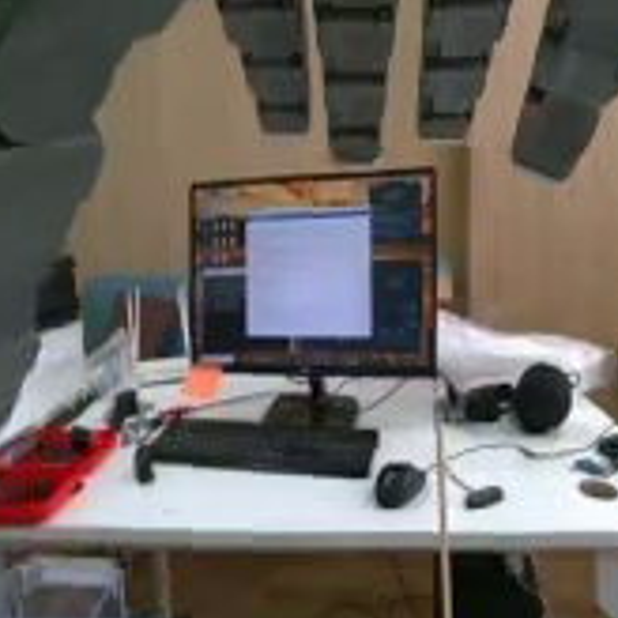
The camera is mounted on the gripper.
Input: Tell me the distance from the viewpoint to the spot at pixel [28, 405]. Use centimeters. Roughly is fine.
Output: Looking through the camera, the spot at pixel [28, 405] is about 118 cm away.
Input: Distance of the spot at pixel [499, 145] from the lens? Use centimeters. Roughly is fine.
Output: In this image, the depth of the spot at pixel [499, 145] is roughly 237 cm.
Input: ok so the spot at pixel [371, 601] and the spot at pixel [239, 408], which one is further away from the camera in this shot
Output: Between the spot at pixel [371, 601] and the spot at pixel [239, 408], the one lying at greater depth is the spot at pixel [371, 601].
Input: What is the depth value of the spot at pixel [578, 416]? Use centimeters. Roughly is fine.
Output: From the viewpoint of this photo, the spot at pixel [578, 416] is 107 cm away.
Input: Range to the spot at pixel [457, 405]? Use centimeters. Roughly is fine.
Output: In this image, the depth of the spot at pixel [457, 405] is roughly 110 cm.
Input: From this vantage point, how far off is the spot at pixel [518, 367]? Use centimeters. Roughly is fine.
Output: The spot at pixel [518, 367] lies at roughly 110 cm from the camera.
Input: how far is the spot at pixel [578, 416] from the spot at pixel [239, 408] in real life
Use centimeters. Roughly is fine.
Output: From the spot at pixel [239, 408] to the spot at pixel [578, 416] it is 73 cm.
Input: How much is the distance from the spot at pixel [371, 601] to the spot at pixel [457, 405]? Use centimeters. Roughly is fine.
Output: The straight-line distance between the spot at pixel [371, 601] and the spot at pixel [457, 405] is 86 cm.
